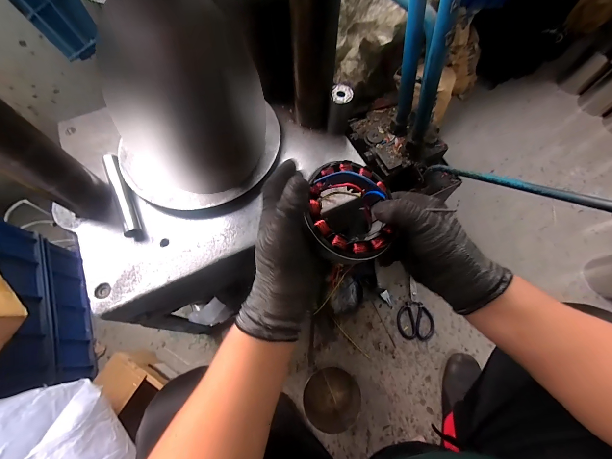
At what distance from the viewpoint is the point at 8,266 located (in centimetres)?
63.6

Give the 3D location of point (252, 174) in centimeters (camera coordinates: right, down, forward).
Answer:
(-8.4, -8.8, 44.4)

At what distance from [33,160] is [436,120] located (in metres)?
1.056

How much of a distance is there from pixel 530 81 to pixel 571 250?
696 mm

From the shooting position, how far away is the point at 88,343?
76.6 cm

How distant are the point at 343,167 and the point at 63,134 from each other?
52.0 centimetres

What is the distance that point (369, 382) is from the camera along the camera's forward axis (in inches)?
29.06

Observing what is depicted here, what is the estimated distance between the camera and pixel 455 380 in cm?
69.3

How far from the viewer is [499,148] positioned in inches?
39.88

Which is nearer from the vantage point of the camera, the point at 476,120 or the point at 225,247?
the point at 225,247

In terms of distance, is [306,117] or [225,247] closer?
[225,247]

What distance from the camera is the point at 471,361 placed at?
2.343 ft

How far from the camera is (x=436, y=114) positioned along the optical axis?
3.155 ft

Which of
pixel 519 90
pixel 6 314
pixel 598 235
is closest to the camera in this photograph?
pixel 6 314

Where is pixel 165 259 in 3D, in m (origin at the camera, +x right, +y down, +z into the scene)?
(-0.206, 0.044, 0.415)

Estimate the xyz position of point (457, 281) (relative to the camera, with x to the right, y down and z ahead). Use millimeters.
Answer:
(156, 53, 289)

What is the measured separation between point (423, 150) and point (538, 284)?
69.5 cm

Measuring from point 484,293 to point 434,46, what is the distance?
1.169 feet

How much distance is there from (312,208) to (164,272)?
0.833 feet

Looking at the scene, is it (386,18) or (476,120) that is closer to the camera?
(386,18)

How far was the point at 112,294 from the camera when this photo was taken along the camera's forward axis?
39.7cm

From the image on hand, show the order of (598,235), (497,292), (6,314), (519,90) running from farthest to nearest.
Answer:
(519,90)
(598,235)
(6,314)
(497,292)

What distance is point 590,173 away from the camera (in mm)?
1003
